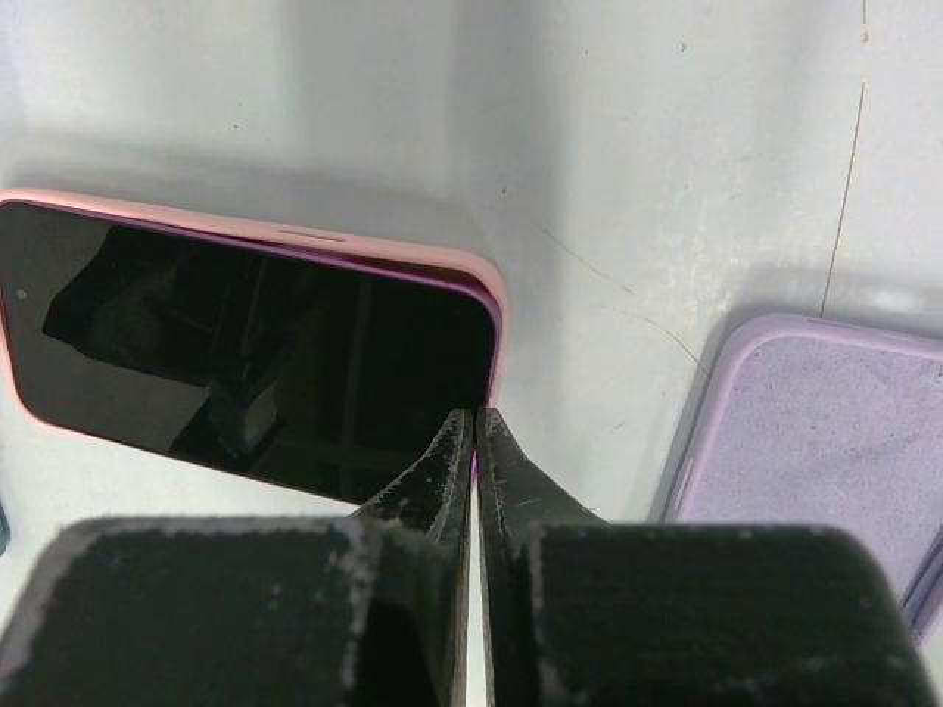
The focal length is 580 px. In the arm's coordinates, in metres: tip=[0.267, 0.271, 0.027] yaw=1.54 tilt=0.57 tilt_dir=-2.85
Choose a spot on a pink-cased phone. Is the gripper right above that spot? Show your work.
Pink-cased phone: at (450, 268)
Going straight down, the gripper lands at: (487, 394)
Offset right in the image ≈ -0.008 m
Offset up in the image ≈ 0.038 m
Image right, in the arm's axes = (cos(yaw), sin(yaw)) = (cos(1.54), sin(1.54)) = (0.031, 1.000)
Image up, in the arm's axes = (-sin(yaw), cos(yaw)) = (-1.000, 0.031)
Move = offset right × image right + offset up × image up = -0.008 × (0.031, 1.000) + 0.038 × (-1.000, 0.031) = (-0.038, -0.007) m
New position = tip + move = (0.267, 0.271) + (-0.038, -0.007) = (0.229, 0.264) m
Distance to move = √((-0.038)² + (-0.007)²) = 0.039 m
Lined up (within 0.02 m)? 0.039 ≥ 0.02, so no
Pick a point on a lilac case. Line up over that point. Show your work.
Lilac case: at (819, 427)
Going straight down, the gripper lands at: (487, 394)
Offset right in the image ≈ 0.089 m
Offset up in the image ≈ -0.003 m
Image right, in the arm's axes = (cos(yaw), sin(yaw)) = (cos(1.54), sin(1.54)) = (0.031, 1.000)
Image up, in the arm's axes = (-sin(yaw), cos(yaw)) = (-1.000, 0.031)
Move = offset right × image right + offset up × image up = 0.089 × (0.031, 1.000) + (-0.003) × (-1.000, 0.031) = (0.006, 0.089) m
New position = tip + move = (0.267, 0.271) + (0.006, 0.089) = (0.273, 0.360) m
Distance to move = √(0.006² + 0.089²) = 0.089 m
Lined up already (within 0.02 m)? 0.089 ≥ 0.02, so no
